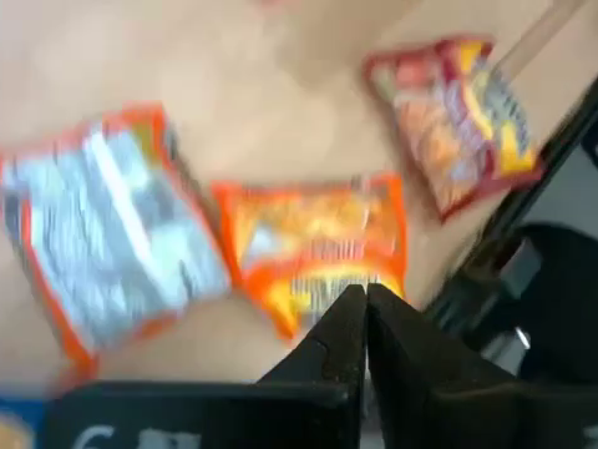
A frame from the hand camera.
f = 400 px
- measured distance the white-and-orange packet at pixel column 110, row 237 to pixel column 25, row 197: 5 cm
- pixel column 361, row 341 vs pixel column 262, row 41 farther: pixel column 262, row 41
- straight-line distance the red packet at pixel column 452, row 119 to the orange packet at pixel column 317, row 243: 15 cm
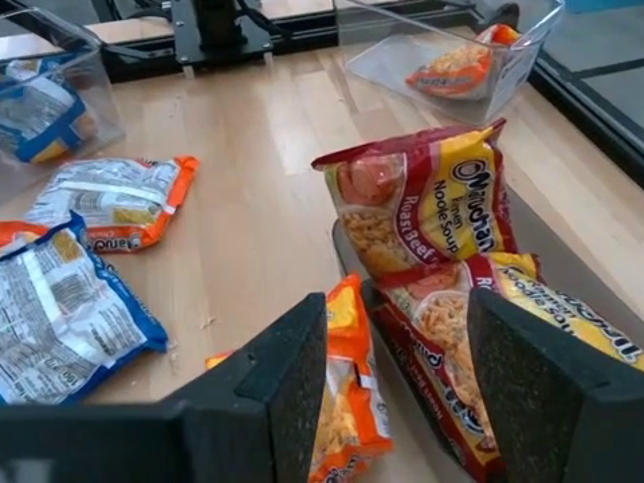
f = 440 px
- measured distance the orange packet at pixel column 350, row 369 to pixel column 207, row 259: 19 cm
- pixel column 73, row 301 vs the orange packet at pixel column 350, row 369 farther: pixel column 73, row 301
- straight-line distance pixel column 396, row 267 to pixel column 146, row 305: 21 cm
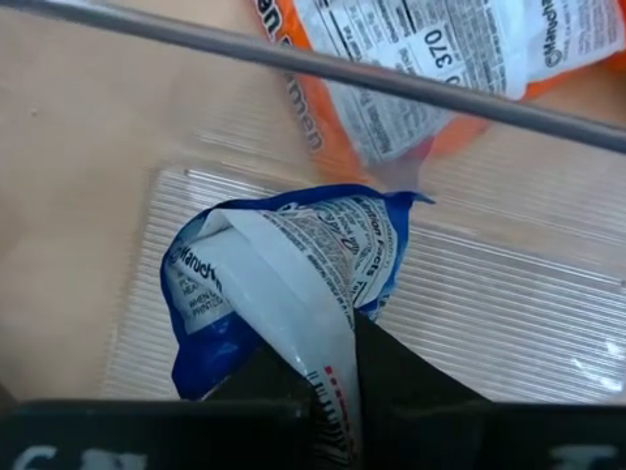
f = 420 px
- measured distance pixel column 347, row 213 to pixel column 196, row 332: 5 cm
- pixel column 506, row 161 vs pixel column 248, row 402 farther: pixel column 506, row 161
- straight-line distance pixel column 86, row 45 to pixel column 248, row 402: 18 cm
